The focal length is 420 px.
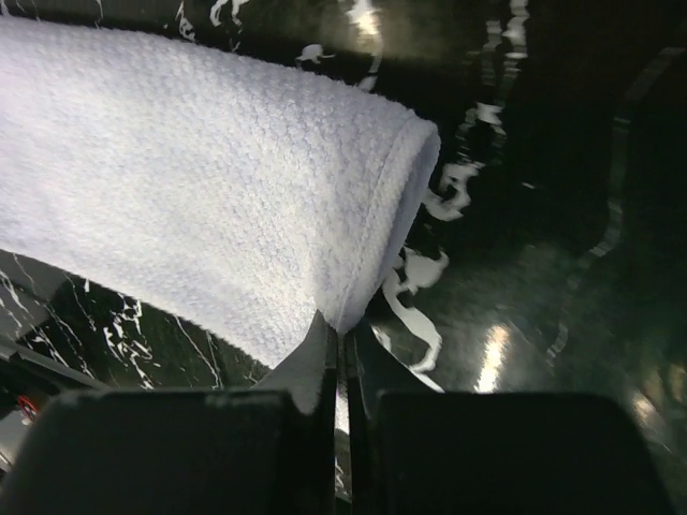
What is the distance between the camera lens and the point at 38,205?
0.214m

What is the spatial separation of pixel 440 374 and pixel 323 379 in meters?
0.111

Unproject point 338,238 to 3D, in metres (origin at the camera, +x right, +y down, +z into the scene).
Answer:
(-0.003, -0.007, 0.128)

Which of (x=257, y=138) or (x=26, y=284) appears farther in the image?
(x=26, y=284)

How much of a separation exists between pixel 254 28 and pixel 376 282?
0.292 feet

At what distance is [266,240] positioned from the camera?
5.98 inches

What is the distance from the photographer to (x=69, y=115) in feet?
0.542

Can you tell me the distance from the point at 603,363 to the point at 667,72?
9.4 centimetres

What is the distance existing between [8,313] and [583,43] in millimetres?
460

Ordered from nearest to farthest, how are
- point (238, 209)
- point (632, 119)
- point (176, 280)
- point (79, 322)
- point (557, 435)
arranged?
point (557, 435) → point (632, 119) → point (238, 209) → point (176, 280) → point (79, 322)

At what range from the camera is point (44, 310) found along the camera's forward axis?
33.2 centimetres

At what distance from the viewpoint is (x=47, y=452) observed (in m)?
0.031

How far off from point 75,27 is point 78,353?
28.4 centimetres

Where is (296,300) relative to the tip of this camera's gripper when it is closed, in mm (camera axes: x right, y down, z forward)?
(-17, -5, 10)

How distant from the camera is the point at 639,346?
0.447 ft

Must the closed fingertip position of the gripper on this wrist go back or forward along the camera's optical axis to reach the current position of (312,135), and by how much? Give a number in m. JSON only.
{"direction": "back", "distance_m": 0.029}

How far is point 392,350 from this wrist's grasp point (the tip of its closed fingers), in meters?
0.048

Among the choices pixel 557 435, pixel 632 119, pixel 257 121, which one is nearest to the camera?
pixel 557 435

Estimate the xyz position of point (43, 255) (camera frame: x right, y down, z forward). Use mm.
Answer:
(-173, -4, 236)

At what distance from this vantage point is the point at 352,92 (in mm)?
118

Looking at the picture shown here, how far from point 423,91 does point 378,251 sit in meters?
0.048

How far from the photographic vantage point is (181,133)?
14.6cm

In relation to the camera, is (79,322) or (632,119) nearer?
(632,119)

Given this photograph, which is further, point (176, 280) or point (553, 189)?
point (176, 280)

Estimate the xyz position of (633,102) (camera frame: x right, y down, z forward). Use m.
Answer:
(0.070, -0.039, 0.102)

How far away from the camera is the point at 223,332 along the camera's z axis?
0.193 meters

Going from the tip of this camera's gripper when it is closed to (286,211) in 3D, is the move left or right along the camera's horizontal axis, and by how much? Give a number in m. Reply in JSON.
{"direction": "left", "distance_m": 0.019}
